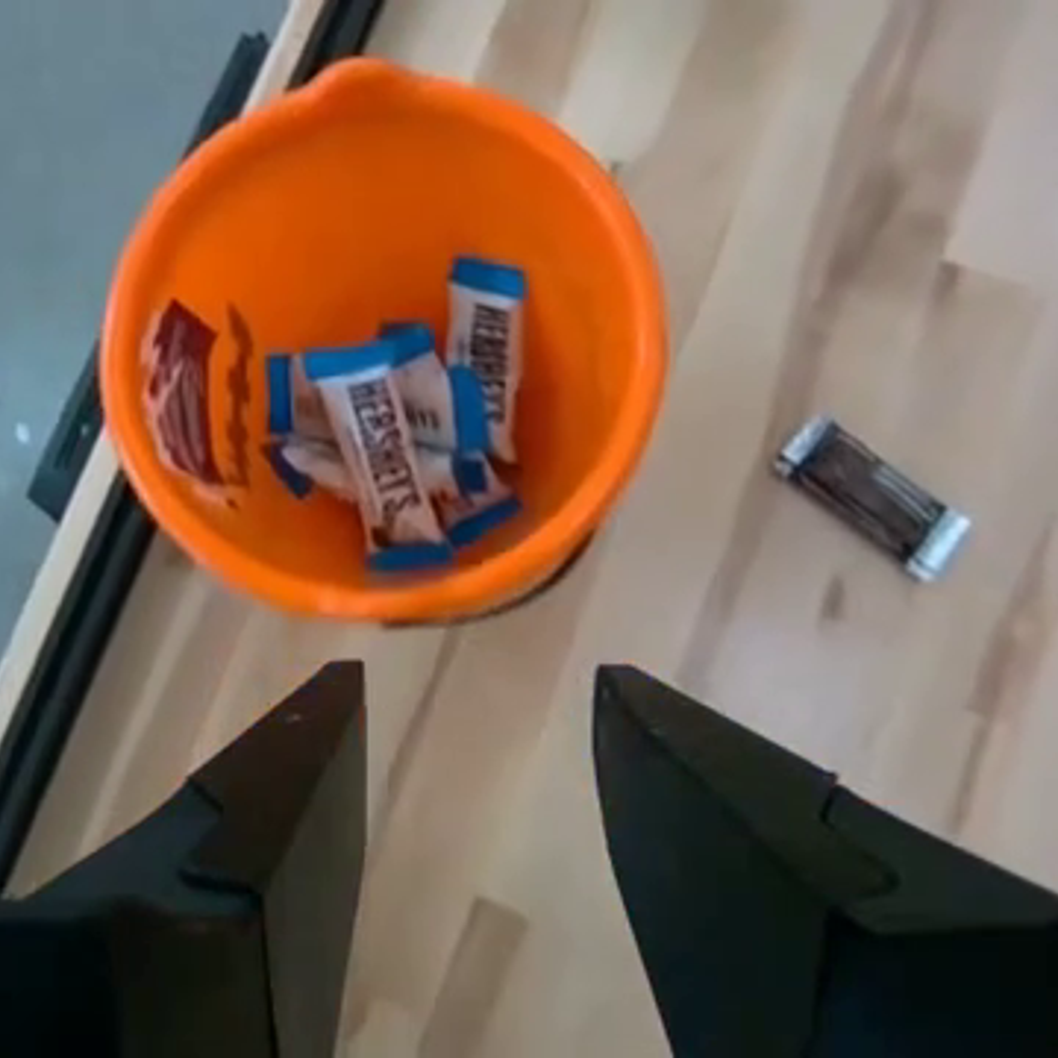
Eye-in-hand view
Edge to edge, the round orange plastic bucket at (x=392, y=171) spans 0.17m.
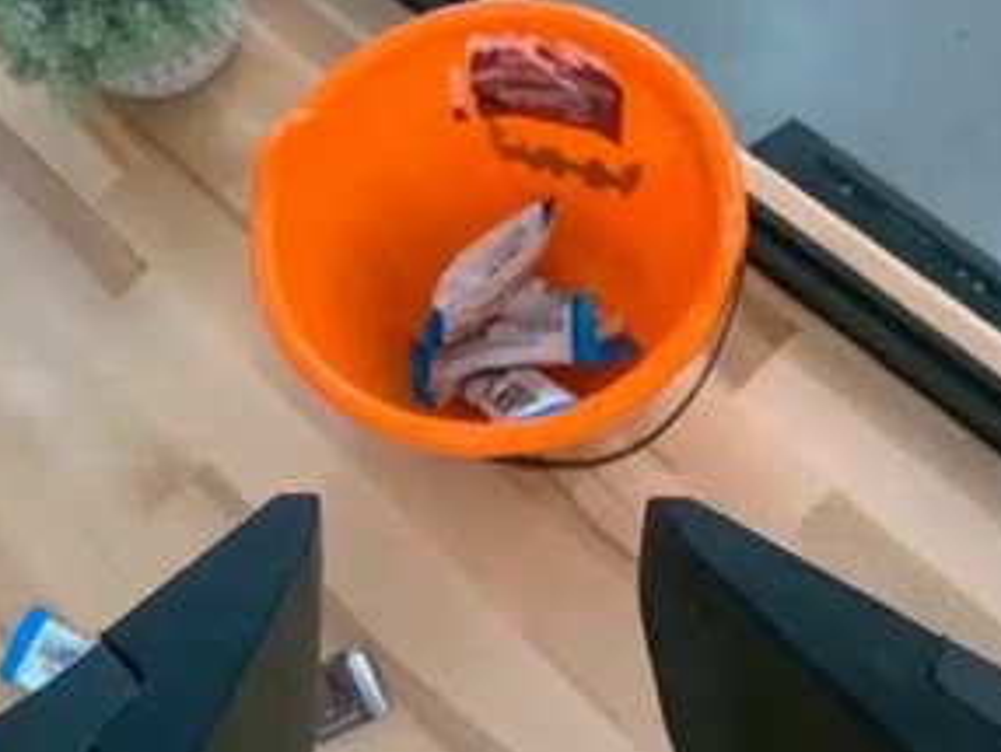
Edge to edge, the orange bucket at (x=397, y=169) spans 0.17m.
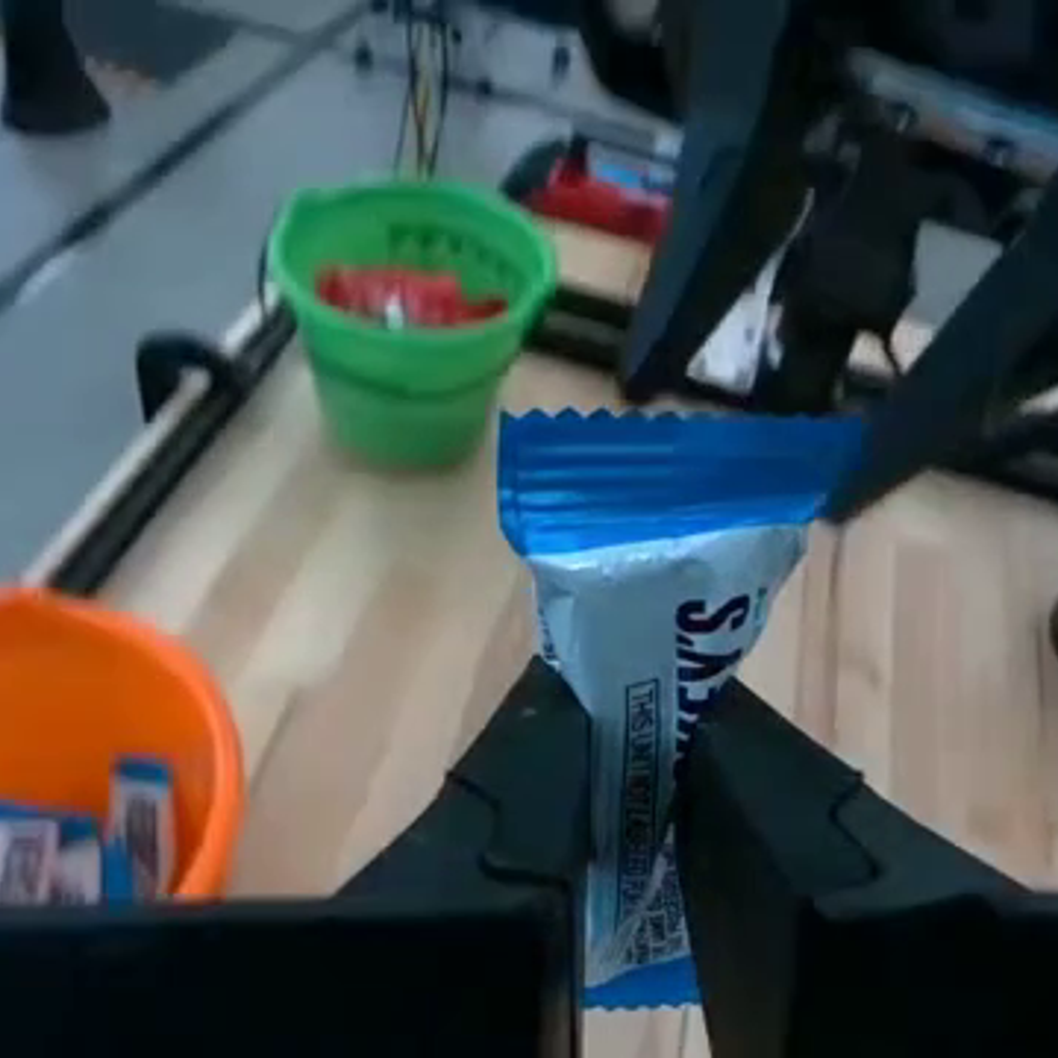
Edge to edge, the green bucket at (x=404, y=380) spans 0.13m.
